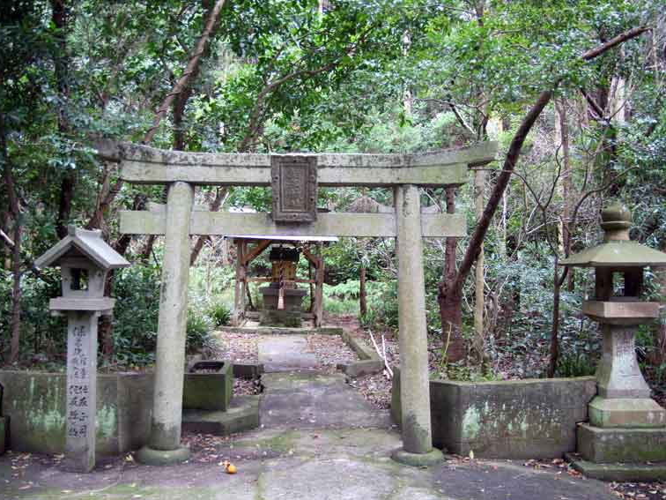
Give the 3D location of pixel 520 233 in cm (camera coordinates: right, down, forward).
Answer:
(333, -30, 962)

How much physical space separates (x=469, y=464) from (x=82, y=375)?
13.4 feet

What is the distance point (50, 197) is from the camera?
7.30 metres

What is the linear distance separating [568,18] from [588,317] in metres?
3.67

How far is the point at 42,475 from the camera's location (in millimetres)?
5141

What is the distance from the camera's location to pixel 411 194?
6015mm

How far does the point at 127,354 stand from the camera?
754cm

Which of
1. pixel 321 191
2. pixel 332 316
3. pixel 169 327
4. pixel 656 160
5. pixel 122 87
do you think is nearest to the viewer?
pixel 169 327

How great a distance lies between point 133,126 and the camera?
665cm

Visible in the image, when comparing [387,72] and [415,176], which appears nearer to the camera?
[415,176]

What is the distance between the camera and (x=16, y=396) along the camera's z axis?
5.73m

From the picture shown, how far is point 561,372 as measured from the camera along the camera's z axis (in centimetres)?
669

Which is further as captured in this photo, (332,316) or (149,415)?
(332,316)

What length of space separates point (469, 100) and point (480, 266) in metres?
2.77

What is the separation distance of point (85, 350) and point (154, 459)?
1.34 meters

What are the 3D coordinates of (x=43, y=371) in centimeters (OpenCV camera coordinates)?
(-327, 137, 601)

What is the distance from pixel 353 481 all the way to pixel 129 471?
2267 millimetres

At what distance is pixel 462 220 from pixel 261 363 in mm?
5746

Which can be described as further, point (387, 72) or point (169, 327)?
point (387, 72)

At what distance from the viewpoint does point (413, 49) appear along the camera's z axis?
8.61 m

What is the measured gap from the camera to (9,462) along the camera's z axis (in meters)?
5.45

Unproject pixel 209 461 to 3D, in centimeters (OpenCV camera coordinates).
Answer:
(-131, 224, 567)

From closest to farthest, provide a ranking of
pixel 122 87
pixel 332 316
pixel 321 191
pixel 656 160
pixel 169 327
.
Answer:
pixel 169 327
pixel 656 160
pixel 122 87
pixel 321 191
pixel 332 316
